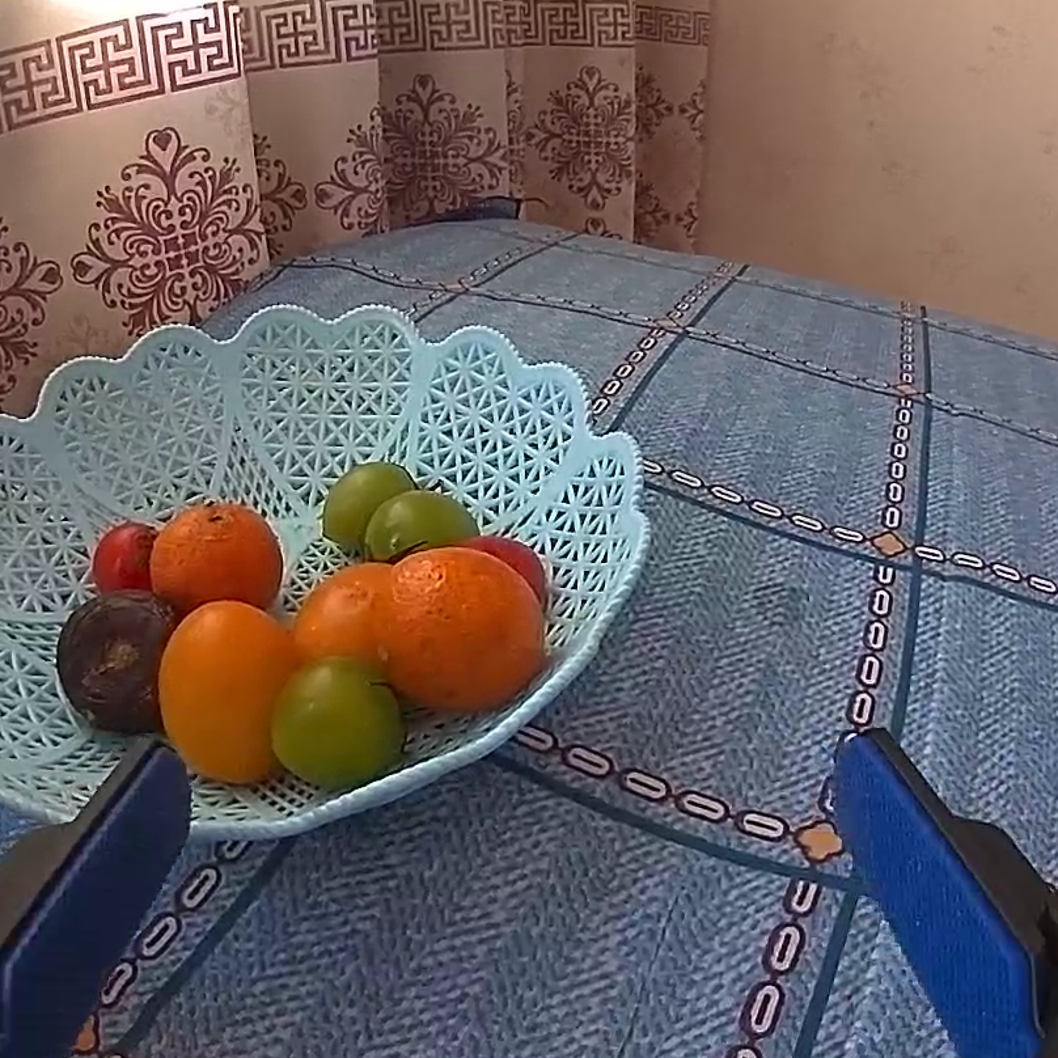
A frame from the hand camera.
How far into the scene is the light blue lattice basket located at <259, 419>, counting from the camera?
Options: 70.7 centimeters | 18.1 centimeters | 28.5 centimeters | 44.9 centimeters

28.5 centimeters

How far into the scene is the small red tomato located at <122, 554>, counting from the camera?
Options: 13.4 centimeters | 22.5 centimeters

22.5 centimeters

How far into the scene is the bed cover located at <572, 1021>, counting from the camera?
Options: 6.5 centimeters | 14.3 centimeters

14.3 centimeters

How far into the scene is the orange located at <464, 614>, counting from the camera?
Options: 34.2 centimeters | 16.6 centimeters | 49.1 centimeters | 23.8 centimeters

16.6 centimeters

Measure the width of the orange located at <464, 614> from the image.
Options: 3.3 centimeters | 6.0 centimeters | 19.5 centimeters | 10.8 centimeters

3.3 centimeters

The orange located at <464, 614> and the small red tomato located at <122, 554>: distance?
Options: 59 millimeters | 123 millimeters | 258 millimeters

123 millimeters

